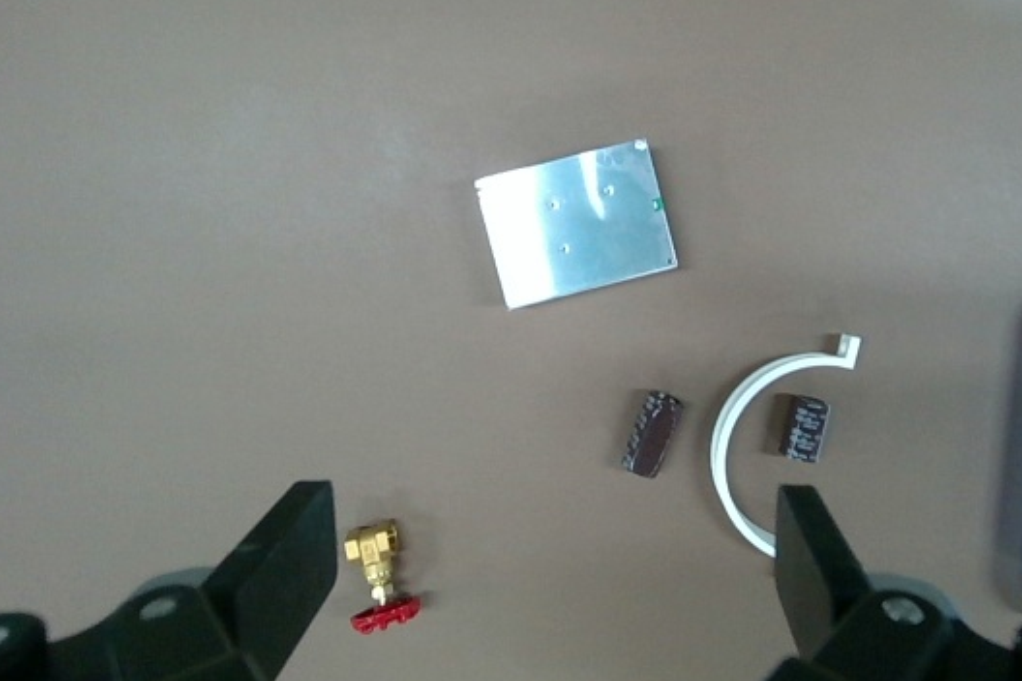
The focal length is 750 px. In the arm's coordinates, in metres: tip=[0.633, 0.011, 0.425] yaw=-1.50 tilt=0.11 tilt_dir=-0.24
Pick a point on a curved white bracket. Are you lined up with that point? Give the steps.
Curved white bracket: pixel (775, 370)
Going straight down, the gripper lands at: (573, 328)
Offset right in the picture ≈ 0.154 m
Offset up in the picture ≈ -0.033 m
Picture right, in the arm's axes = (cos(yaw), sin(yaw)) = (cos(-1.50), sin(-1.50)) = (0.071, -0.997)
Picture up, in the arm's axes = (-sin(yaw), cos(yaw)) = (0.997, 0.071)
Move = offset right × picture right + offset up × picture up = 0.154 × (0.071, -0.997) + (-0.033) × (0.997, 0.071) = (-0.022, -0.156) m
Goal = tip + move = (0.633, 0.011) + (-0.022, -0.156) = (0.611, -0.145) m
Distance to move = √((-0.022)² + (-0.156)²) = 0.158 m
Lined up (within 0.02 m)? 0.158 ≥ 0.02, so no
